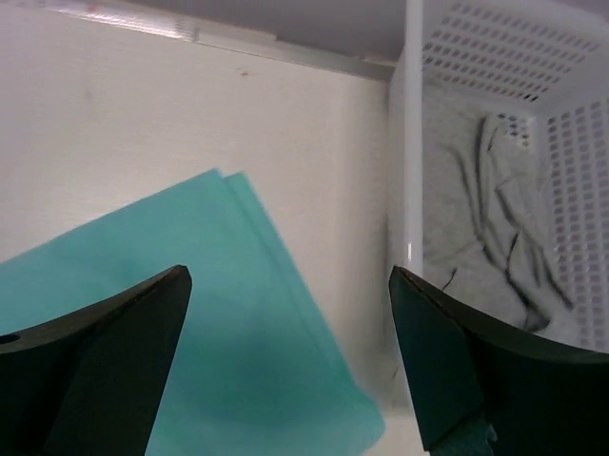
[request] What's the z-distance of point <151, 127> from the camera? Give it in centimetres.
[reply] 31.1 centimetres
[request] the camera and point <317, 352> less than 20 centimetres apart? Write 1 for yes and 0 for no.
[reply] 0
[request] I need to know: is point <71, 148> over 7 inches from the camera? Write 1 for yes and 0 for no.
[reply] 1
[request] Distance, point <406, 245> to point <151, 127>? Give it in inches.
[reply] 9.0 inches
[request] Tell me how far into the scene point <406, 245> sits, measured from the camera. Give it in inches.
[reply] 10.0 inches
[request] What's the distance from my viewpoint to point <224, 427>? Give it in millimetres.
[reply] 295 millimetres
